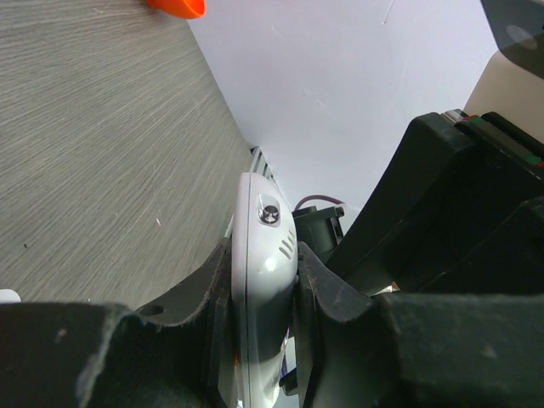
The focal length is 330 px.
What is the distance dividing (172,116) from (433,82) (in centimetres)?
47.9

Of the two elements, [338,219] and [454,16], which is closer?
[338,219]

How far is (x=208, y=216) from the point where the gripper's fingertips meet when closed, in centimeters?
29.4

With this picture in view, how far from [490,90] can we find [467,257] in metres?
0.061

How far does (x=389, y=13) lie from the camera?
55.4cm

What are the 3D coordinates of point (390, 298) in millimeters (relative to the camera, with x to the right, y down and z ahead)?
(13, 10, 36)

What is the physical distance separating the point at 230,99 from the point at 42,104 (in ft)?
1.431

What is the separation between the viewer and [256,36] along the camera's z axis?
23.01 inches

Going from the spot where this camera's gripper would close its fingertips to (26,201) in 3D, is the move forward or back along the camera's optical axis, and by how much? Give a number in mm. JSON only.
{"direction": "forward", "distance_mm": 63}

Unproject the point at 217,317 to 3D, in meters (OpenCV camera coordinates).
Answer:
(-0.013, 0.026, 0.079)

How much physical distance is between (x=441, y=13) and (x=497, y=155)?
573mm

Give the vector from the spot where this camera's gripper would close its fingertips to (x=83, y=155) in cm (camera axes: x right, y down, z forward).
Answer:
(-14.9, -5.9, 11.7)

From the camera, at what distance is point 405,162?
0.126 meters

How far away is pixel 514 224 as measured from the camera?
0.095 metres

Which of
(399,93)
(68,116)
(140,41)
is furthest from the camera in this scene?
(399,93)

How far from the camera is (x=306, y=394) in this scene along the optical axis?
0.279 feet

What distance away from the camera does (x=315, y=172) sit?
0.741 metres

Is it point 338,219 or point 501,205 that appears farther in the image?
point 338,219

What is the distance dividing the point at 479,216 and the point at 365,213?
0.137ft

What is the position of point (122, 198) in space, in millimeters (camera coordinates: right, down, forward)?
(-133, -7, 294)

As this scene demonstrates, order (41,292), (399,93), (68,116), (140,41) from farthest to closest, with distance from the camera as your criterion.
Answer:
(399,93) > (140,41) > (68,116) > (41,292)

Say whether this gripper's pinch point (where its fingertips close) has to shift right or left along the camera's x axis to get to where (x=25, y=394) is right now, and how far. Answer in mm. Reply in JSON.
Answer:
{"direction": "left", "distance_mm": 18}

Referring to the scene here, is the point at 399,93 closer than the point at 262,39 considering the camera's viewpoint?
No

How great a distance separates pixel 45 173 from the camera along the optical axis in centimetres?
23.0

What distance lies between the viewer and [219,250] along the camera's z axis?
126 millimetres

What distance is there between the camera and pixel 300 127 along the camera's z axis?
68.1 centimetres

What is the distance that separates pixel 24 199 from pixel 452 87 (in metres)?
0.671
